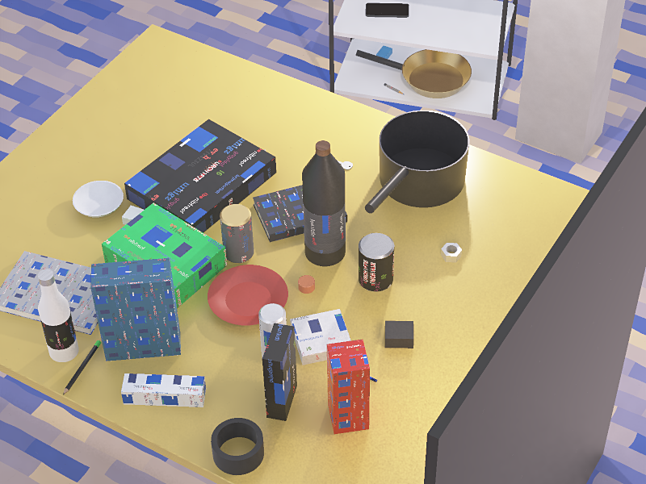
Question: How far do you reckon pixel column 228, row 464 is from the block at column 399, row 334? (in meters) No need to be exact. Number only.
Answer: 0.5

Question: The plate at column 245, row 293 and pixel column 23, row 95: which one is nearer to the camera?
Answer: plate at column 245, row 293

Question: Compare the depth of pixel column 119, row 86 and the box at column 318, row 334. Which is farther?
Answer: pixel column 119, row 86

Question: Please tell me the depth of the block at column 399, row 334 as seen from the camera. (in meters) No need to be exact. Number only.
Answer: 2.8

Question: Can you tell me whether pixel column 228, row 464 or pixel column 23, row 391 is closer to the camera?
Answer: pixel column 228, row 464

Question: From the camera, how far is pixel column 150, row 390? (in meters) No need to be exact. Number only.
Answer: 2.7

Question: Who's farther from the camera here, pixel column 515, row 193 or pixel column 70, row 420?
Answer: pixel column 70, row 420

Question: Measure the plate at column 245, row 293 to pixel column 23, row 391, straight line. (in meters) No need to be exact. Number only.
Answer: 1.3

